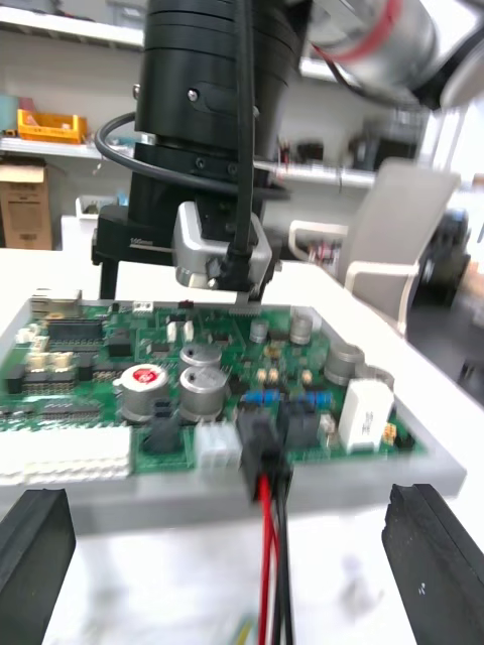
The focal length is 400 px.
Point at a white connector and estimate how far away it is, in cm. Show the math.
Pixel: (211, 446)
Edges: (194, 445), (241, 445)
Span in the image = 241 − 194 = 47 px
Actual span ≈ 1.6 cm
Distance = focal length × actual span / span in the image = 400 × 1.6 / 47 = 13.6 cm
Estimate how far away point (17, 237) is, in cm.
228.1
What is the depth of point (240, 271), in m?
0.153
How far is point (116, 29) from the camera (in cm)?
201.4
